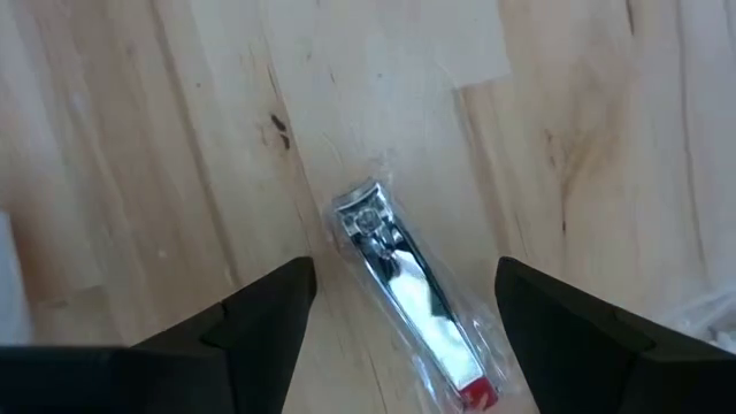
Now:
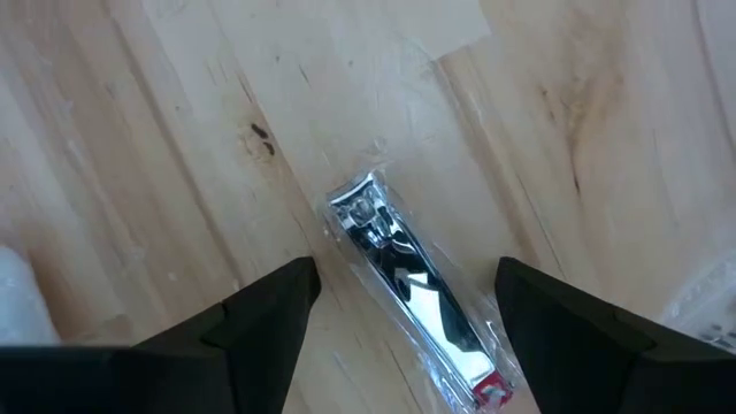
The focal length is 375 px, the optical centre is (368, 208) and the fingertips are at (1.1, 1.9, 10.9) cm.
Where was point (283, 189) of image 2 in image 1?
[292, 184]
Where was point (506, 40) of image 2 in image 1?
[523, 84]
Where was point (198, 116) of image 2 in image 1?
[219, 97]
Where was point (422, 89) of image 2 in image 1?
[441, 113]
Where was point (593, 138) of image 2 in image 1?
[583, 187]
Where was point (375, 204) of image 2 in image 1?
[381, 213]
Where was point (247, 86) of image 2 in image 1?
[274, 77]
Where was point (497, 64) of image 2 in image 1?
[512, 104]
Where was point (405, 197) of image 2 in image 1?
[409, 210]
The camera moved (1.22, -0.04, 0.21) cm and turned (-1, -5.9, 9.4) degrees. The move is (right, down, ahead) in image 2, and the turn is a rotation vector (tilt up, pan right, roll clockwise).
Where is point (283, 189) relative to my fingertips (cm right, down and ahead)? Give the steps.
Same point in image 1: (292, 184)
Lens distortion: small
Corrected for the turn = (292, 184) rotated by (1, 5.9, -9.4) degrees = (328, 187)
Parallax in x = 328 − 283 = 45 px
Pixels from centre = 328 − 368 = -40 px
Depth = (focal length × move right − pixels from centre × move ahead) ÷ parallax = (375 × 1.22 − (-40) × 0.21) ÷ 45 = (457.5 − (-8.4)) ÷ 45 = 465.9 ÷ 45 = 10.4 cm
Right of the camera = (x − centre x) × depth ÷ focal length = (283 − 368) × 10.4 ÷ 375 = -2.4 cm
Down from the camera = (y − centre y) × depth ÷ focal length = (189 − 208) × 10.4 ÷ 375 = -0.5 cm
From the fingertips = (right, down, depth) − fingertips = (-2.4, -0.5, 10.4) − (1.1, 1.9, 10.9) = (-3.5, -2.4, -0.5) cm
Is that point where the fingertips would close? no
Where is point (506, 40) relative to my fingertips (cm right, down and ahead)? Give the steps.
Same point in image 1: (523, 84)
Lens distortion: small
Corrected for the turn = (523, 84) rotated by (1, 5.9, -9.4) degrees = (547, 42)
Parallax in x = 547 − 506 = 41 px
Pixels from centre = 547 − 368 = 179 px
Depth = (focal length × move right − pixels from centre × move ahead) ÷ parallax = (375 × 1.22 − 179 × 0.21) ÷ 41 = (457.5 − 37.59) ÷ 41 = 419.91 ÷ 41 = 10.2 cm
Right of the camera = (x − centre x) × depth ÷ focal length = (506 − 368) × 10.2 ÷ 375 = 3.8 cm
Down from the camera = (y − centre y) × depth ÷ focal length = (40 − 208) × 10.2 ÷ 375 = -4.6 cm
From the fingertips = (right, down, depth) − fingertips = (3.8, -4.6, 10.2) − (1.1, 1.9, 10.9) = (2.7, -6.5, -0.7) cm
Is that point where the fingertips would close? no
